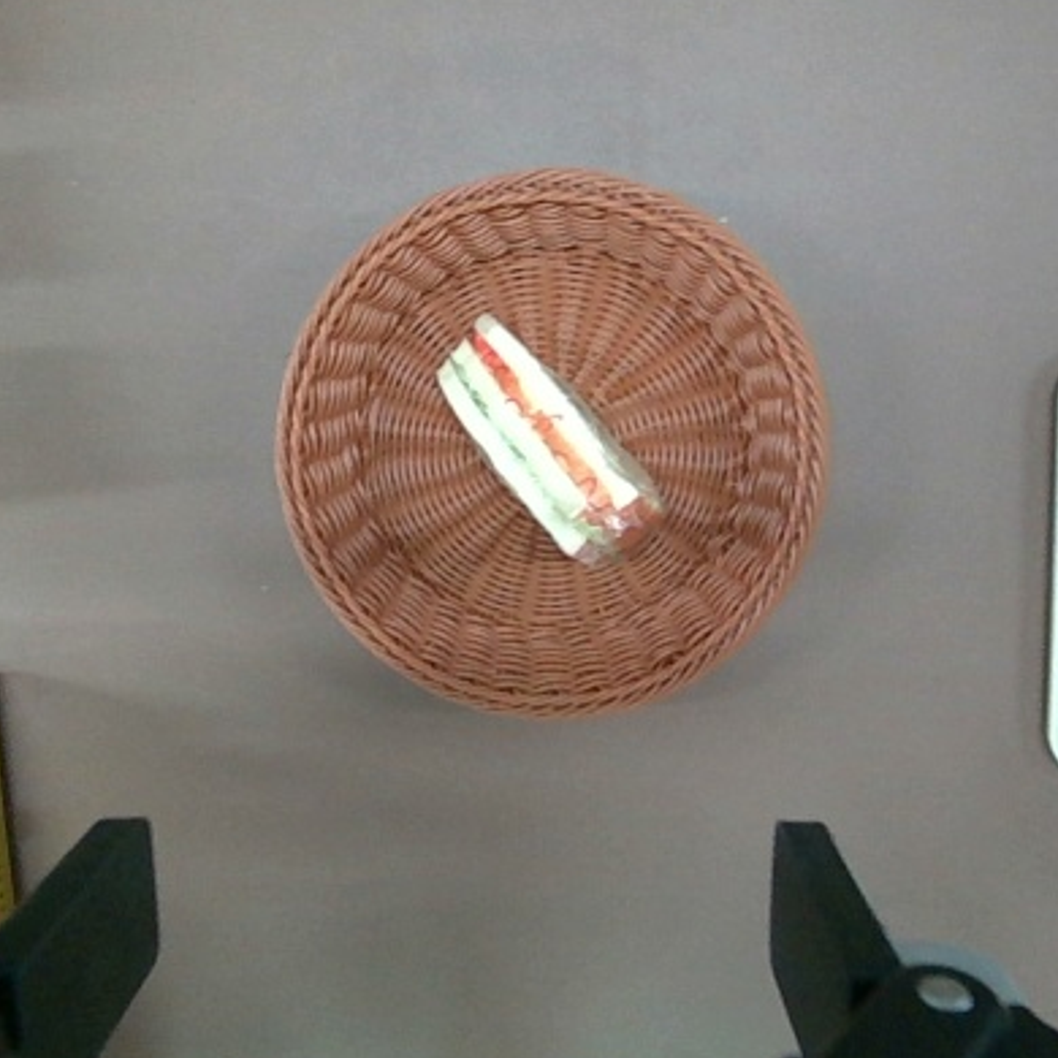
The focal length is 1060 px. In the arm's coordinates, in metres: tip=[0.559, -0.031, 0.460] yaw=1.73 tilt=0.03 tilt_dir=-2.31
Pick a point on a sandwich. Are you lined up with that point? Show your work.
Sandwich: at (549, 438)
Spot straight below the gripper: (535, 508)
Error right in the image ≈ 0.007 m
Error up in the image ≈ 0.032 m
Image right, in the arm's axes = (cos(yaw), sin(yaw)) = (cos(1.73), sin(1.73)) = (-0.159, 0.987)
Image up, in the arm's axes = (-sin(yaw), cos(yaw)) = (-0.987, -0.159)
Move = error right × image right + error up × image up = 0.007 × (-0.159, 0.987) + 0.032 × (-0.987, -0.159) = (-0.033, 0.002) m
New position = tip + move = (0.559, -0.031) + (-0.033, 0.002) = (0.526, -0.029) m
Distance to move = √((-0.033)² + 0.002²) = 0.033 m
Lined up (within 0.02 m)? 0.033 ≥ 0.02, so no
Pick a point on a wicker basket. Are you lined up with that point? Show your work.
Wicker basket: at (351, 552)
Spot straight below the gripper: (535, 508)
Error right in the image ≈ -0.106 m
Error up in the image ≈ -0.037 m
Image right, in the arm's axes = (cos(yaw), sin(yaw)) = (cos(1.73), sin(1.73)) = (-0.159, 0.987)
Image up, in the arm's axes = (-sin(yaw), cos(yaw)) = (-0.987, -0.159)
Move = error right × image right + error up × image up = -0.106 × (-0.159, 0.987) + (-0.037) × (-0.987, -0.159) = (0.053, -0.099) m
New position = tip + move = (0.559, -0.031) + (0.053, -0.099) = (0.612, -0.130) m
Distance to move = √(0.053² + (-0.099)²) = 0.112 m
Lined up (within 0.02 m)? 0.112 ≥ 0.02, so no
